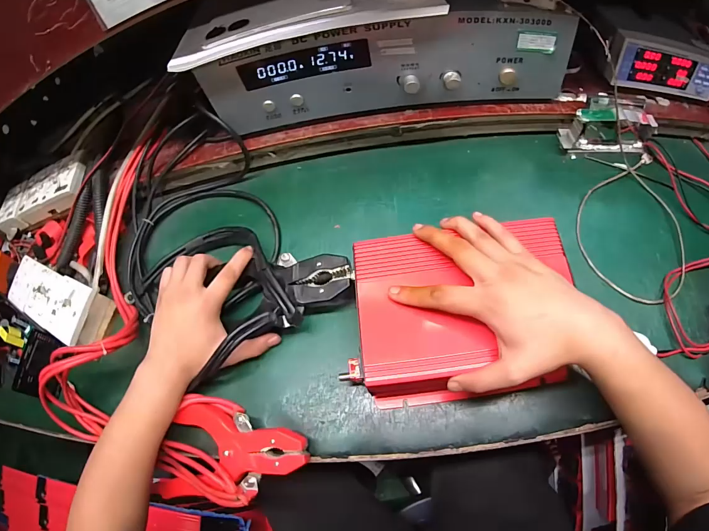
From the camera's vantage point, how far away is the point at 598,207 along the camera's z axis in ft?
1.342

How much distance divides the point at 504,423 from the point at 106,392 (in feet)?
1.657

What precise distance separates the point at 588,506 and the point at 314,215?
2.673 ft

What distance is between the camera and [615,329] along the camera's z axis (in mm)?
246

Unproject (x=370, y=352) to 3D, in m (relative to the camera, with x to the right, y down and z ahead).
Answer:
(0.013, 0.074, 0.324)

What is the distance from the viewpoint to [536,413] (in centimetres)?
33.4

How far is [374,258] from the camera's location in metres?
0.362

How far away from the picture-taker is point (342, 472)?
0.514 metres

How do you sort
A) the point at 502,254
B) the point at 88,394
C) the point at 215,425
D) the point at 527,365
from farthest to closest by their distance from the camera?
the point at 88,394 > the point at 215,425 > the point at 502,254 > the point at 527,365

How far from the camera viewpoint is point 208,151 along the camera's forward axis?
1.571ft

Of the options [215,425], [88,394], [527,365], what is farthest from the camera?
[88,394]

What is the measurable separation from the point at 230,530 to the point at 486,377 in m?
0.564

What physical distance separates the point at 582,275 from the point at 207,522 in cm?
65.2

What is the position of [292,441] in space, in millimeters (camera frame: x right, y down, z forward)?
(-60, 165, 335)

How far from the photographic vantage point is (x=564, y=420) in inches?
12.82

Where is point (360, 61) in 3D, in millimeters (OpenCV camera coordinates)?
(5, -224, 380)

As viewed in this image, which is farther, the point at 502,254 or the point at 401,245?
the point at 401,245

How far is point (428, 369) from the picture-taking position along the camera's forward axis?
0.308 metres

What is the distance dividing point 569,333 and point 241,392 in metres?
0.332

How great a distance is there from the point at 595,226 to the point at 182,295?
0.481 metres

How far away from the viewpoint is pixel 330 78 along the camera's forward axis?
403mm

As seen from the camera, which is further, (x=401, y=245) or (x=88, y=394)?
(x=88, y=394)
